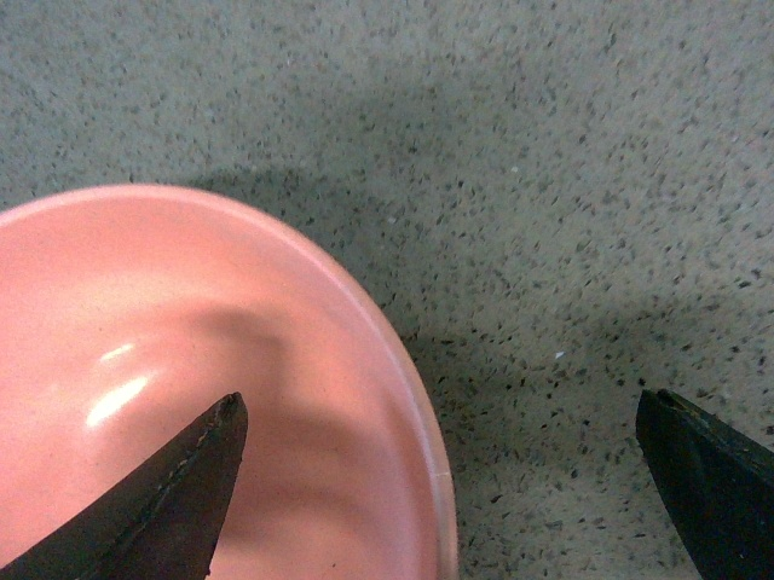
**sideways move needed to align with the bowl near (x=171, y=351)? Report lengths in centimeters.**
left by 7.2 centimeters

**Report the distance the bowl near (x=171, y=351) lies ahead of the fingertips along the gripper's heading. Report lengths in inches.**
1.5 inches

